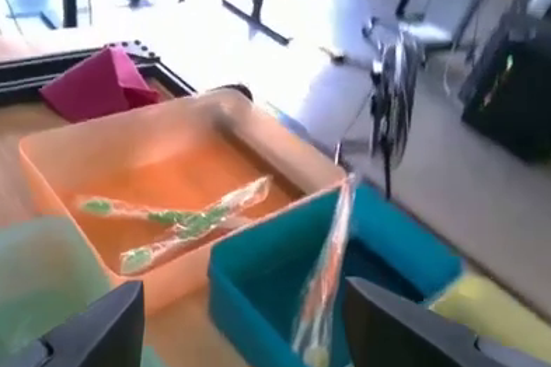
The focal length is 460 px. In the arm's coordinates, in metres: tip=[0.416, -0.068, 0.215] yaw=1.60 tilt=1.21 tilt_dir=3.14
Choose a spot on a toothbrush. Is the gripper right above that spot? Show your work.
Toothbrush: at (324, 280)
Where the gripper would land: below the picture
Offset right in the picture ≈ 0.103 m
Offset up in the picture ≈ 0.175 m
Picture right, in the arm's axes = (cos(yaw), sin(yaw)) = (cos(1.60), sin(1.60)) = (-0.029, 1.000)
Picture up, in the arm's axes = (-sin(yaw), cos(yaw)) = (-1.000, -0.029)
Move = offset right × picture right + offset up × picture up = 0.103 × (-0.029, 1.000) + 0.175 × (-1.000, -0.029) = (-0.178, 0.098) m
Target = tip + move = (0.416, -0.068) + (-0.178, 0.098) = (0.238, 0.030) m
Length of the move = √((-0.178)² + 0.098²) = 0.203 m
Lined up (within 0.02 m)? 0.203 ≥ 0.02, so no
